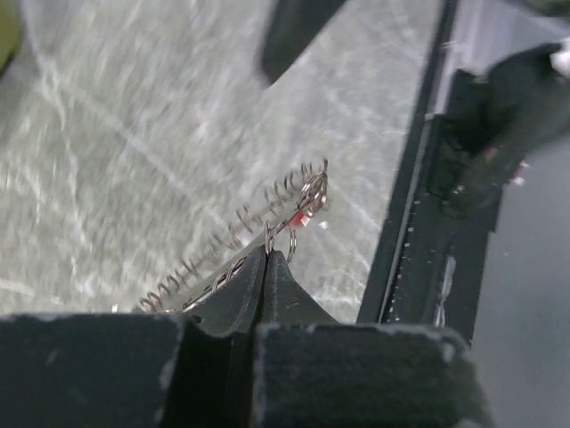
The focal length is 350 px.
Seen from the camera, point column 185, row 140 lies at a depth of 401 mm.
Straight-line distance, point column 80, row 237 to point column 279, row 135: 248 mm.
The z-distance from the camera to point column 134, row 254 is 367 mm.
